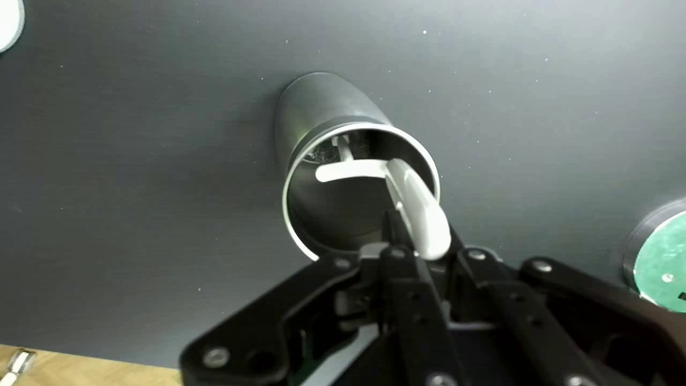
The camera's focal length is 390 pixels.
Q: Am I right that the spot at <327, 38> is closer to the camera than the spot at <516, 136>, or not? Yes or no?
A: yes
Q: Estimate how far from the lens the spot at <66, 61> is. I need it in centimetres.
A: ~36.4 cm
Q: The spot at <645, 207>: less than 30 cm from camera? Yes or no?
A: no
